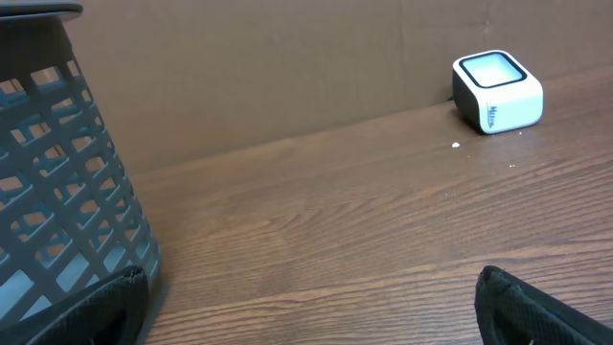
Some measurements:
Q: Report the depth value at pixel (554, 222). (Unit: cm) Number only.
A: 29.7
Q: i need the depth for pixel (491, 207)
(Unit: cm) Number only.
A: 33.4
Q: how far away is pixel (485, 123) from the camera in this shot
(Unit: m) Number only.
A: 0.449
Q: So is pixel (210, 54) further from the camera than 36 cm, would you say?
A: Yes
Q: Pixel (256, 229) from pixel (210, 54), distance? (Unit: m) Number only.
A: 0.347
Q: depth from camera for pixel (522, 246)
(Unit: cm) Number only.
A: 28.2
